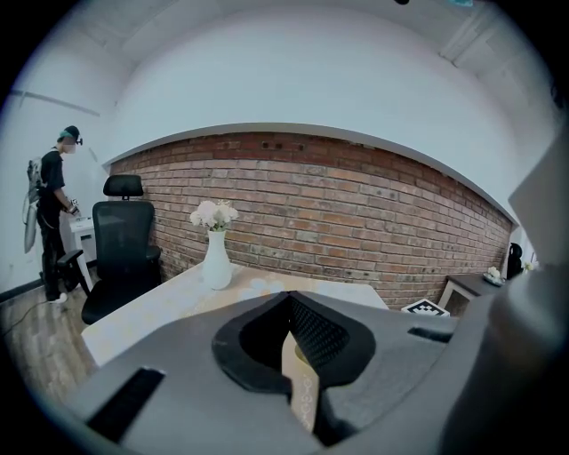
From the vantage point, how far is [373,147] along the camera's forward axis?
606mm

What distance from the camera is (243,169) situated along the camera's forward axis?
28.11 inches

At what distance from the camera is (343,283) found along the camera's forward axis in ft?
1.83

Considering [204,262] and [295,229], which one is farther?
[295,229]

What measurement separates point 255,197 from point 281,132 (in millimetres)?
396

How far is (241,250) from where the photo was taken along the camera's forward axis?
775 mm

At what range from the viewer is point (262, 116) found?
0.52 m

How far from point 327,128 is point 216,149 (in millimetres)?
655

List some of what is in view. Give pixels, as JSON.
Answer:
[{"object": "person", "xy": [51, 221]}]

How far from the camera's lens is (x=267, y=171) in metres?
0.70

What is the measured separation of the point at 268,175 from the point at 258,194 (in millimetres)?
116

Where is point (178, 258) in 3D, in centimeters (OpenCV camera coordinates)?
(-83.5, 24.4, 86.6)

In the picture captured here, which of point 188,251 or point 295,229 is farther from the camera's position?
point 188,251

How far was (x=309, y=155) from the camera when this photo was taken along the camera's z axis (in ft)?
2.17

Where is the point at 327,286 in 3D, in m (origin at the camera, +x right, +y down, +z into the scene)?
(0.176, 0.253, 0.525)

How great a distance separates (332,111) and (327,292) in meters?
0.79

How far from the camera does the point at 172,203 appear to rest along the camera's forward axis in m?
0.81

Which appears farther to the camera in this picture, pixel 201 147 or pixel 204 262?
pixel 201 147
